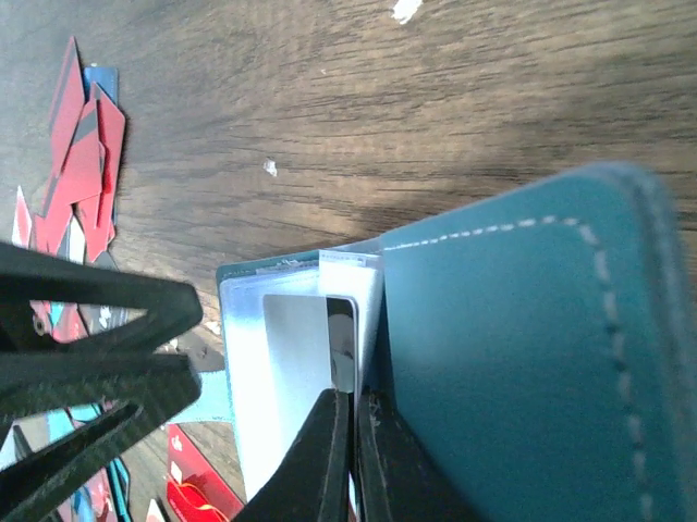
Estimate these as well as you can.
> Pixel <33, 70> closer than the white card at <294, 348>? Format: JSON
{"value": false}
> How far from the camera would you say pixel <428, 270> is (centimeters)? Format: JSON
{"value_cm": 7.8}
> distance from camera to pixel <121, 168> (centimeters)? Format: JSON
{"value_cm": 23.1}
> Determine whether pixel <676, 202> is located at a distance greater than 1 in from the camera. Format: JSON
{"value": true}
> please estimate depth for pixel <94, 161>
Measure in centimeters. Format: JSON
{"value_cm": 24.9}
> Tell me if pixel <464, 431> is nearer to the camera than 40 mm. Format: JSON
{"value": false}
